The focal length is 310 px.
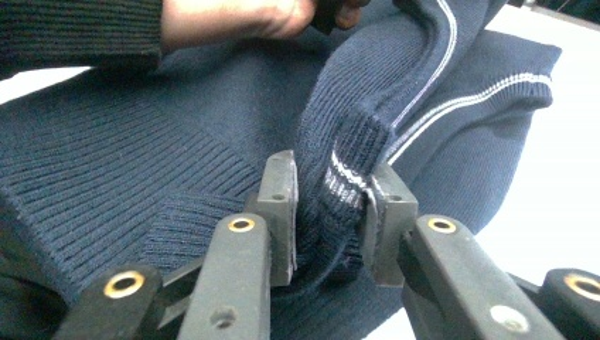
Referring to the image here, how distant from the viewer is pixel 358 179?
0.10m

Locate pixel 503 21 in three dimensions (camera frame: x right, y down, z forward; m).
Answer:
(0.240, -0.174, 0.357)

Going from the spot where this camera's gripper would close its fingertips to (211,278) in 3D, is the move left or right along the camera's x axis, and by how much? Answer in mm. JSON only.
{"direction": "left", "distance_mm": 25}

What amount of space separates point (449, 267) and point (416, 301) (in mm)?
15

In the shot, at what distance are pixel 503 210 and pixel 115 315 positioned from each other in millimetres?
196

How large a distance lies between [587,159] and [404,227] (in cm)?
21.9

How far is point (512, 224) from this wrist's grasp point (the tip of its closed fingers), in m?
0.13

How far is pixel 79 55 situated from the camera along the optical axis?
125 millimetres

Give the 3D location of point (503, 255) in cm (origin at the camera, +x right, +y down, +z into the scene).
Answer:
(10.5, 4.4, 15.7)

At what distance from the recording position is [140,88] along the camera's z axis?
174 mm

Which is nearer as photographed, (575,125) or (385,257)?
(385,257)

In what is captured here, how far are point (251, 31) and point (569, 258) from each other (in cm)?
20.5

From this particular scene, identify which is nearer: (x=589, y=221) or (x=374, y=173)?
(x=374, y=173)

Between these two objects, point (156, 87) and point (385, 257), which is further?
point (156, 87)

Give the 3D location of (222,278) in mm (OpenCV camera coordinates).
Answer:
(-14, 20, 57)

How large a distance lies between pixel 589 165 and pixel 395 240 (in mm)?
216

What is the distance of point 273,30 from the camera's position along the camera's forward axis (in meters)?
0.17

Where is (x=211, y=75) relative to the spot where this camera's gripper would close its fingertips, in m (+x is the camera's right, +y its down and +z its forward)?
(-0.063, -0.067, 0.077)

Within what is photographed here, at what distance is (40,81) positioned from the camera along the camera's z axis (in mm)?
247

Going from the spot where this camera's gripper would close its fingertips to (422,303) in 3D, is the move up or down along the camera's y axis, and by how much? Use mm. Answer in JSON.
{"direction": "down", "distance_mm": 21}

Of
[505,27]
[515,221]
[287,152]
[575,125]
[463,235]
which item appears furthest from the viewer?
[505,27]

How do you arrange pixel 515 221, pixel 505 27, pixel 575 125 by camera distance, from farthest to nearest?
pixel 505 27 → pixel 575 125 → pixel 515 221

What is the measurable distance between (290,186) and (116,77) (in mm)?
145

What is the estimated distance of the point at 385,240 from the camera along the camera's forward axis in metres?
0.08

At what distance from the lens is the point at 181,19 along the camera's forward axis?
5.42 inches

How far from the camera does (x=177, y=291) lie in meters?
0.07

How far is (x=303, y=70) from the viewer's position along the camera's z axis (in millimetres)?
206
